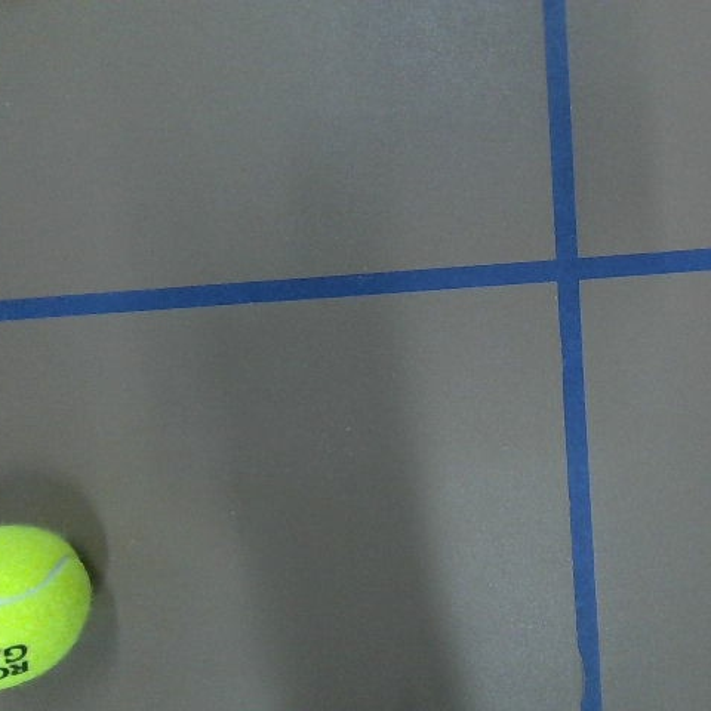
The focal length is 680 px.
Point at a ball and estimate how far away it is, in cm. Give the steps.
Position in the image: (34, 591)
Opposite edges: (34, 528), (34, 677)
Size in the image = 677 - 528 = 149 px
Real size ≈ 6.3 cm
Distance = focal length · real size / size in the image = 680 · 6.3 / 149 = 28.8 cm
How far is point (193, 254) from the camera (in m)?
0.33
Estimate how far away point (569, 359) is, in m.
0.32
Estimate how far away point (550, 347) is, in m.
0.32
